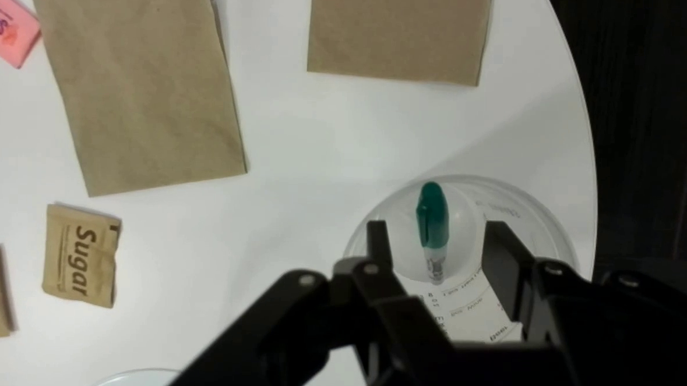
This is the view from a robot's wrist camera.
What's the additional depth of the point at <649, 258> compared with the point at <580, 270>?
728 millimeters
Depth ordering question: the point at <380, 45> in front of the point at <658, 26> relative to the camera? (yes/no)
yes
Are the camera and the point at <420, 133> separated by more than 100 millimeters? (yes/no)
yes
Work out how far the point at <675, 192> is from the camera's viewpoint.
965 millimeters
